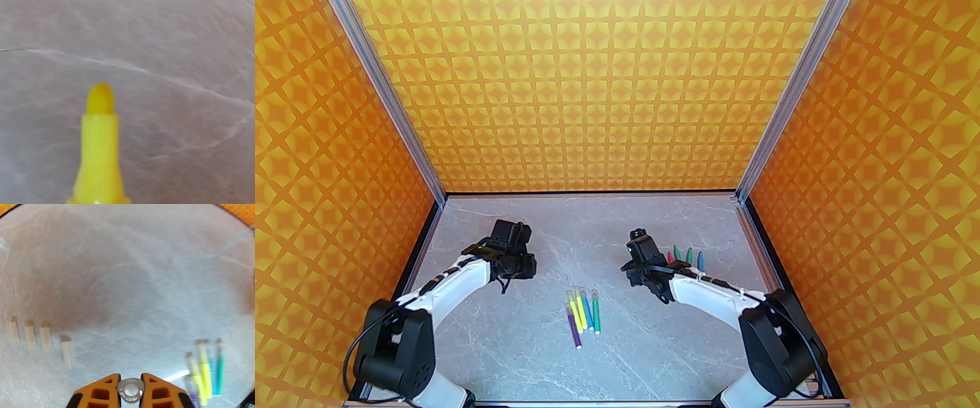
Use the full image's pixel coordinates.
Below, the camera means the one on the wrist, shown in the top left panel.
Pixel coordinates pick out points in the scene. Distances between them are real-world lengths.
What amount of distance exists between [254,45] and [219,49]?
0.134ft

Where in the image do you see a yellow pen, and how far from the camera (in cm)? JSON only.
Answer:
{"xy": [95, 197], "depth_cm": 5.9}

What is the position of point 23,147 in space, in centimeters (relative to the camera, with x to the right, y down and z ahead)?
(-6.4, 2.7, 17.1)

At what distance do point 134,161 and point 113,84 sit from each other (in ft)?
0.18

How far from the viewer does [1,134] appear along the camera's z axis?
0.17 m

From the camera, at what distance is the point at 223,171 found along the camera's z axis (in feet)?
0.60

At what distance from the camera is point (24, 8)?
217 mm

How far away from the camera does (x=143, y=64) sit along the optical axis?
208 millimetres

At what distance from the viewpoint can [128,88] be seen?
0.20m

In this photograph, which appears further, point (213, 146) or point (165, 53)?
point (165, 53)

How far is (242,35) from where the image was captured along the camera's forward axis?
0.787ft

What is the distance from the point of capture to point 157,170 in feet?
0.58

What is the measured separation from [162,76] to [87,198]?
0.16 m

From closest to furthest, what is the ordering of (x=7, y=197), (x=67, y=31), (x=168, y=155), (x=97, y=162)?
(x=97, y=162) < (x=7, y=197) < (x=168, y=155) < (x=67, y=31)

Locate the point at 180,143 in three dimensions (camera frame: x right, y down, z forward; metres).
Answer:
(0.035, 0.026, 0.187)

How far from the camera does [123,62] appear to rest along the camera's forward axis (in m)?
0.21

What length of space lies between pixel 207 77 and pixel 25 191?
0.15 metres

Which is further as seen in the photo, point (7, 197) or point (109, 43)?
point (109, 43)
